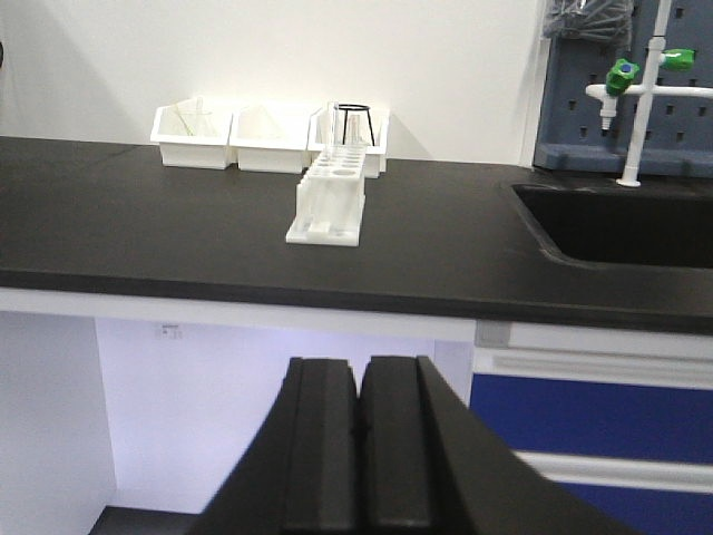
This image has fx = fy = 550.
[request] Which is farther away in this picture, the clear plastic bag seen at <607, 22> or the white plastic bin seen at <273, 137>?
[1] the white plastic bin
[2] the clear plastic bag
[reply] [1]
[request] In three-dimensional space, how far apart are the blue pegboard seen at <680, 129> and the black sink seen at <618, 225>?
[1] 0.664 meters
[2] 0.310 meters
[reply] [2]
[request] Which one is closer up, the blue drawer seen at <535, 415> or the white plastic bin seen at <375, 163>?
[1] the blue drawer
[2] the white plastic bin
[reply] [1]
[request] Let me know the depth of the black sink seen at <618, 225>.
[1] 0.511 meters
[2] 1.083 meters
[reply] [2]
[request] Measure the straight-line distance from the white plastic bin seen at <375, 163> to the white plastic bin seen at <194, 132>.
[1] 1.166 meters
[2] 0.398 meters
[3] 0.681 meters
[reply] [2]
